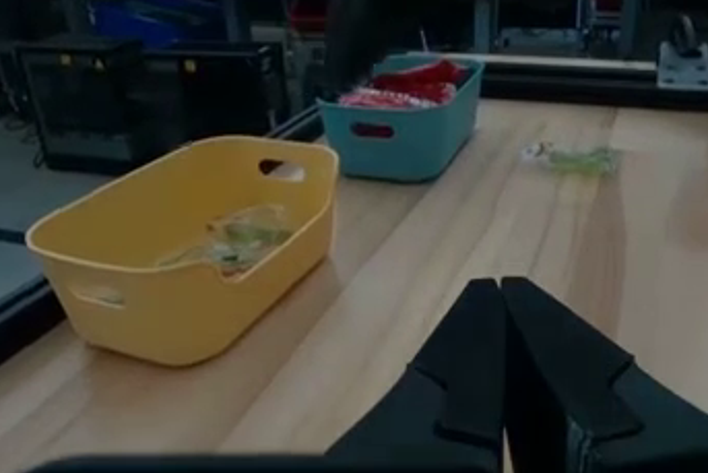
How wide does the yellow bin located at column 164, row 312 measure? [millimetres]

The yellow bin located at column 164, row 312 measures 151 millimeters across.

Checking: how far is the yellow bin located at column 164, row 312 from my camera right now? [millimetres]

The distance between the camera and the yellow bin located at column 164, row 312 comes out to 290 millimeters.

